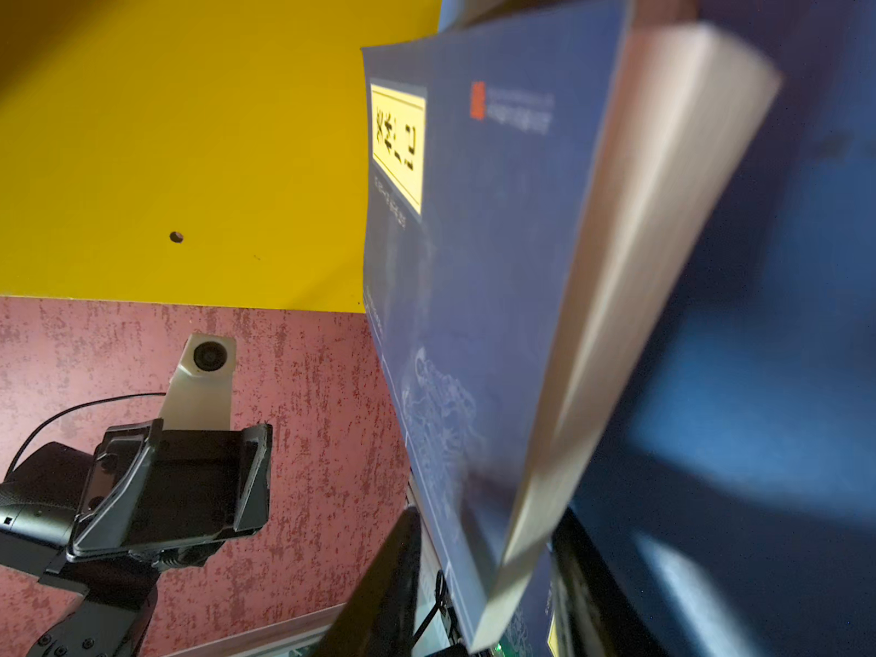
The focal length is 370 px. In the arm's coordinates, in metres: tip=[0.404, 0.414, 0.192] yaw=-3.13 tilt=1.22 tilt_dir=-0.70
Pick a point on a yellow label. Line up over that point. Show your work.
Yellow label: pixel (399, 110)
Going straight down, the gripper lands at: (474, 530)
Offset right in the image: about -0.031 m
Offset up in the image: about 0.131 m
Image right, in the arm's axes = (cos(yaw), sin(yaw)) = (cos(-3.13), sin(-3.13)) = (-1.000, -0.012)
Image up, in the arm's axes = (-sin(yaw), cos(yaw)) = (0.012, -1.000)
Move = offset right * image right + offset up * image up = -0.031 * (-1.000, -0.012) + 0.131 * (0.012, -1.000) = (0.033, -0.131) m
Target = tip + move = (0.404, 0.414) + (0.033, -0.131) = (0.437, 0.283) m
Length of the move = sqrt(0.033^2 + (-0.131)^2) = 0.135 m
Lined up already (within 0.02 m)? 0.135 >= 0.02, so no
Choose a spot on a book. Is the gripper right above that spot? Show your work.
Book: pixel (564, 126)
Going straight down, the gripper lands at: (474, 530)
Offset right in the image: about 0.056 m
Offset up in the image: about 0.066 m
Image right, in the arm's axes = (cos(yaw), sin(yaw)) = (cos(-3.13), sin(-3.13)) = (-1.000, -0.012)
Image up, in the arm's axes = (-sin(yaw), cos(yaw)) = (0.012, -1.000)
Move = offset right * image right + offset up * image up = 0.056 * (-1.000, -0.012) + 0.066 * (0.012, -1.000) = (-0.055, -0.067) m
Target = tip + move = (0.404, 0.414) + (-0.055, -0.067) = (0.349, 0.347) m
Length of the move = sqrt((-0.055)^2 + (-0.067)^2) = 0.087 m
Lined up (within 0.02 m)? 0.087 >= 0.02, so no
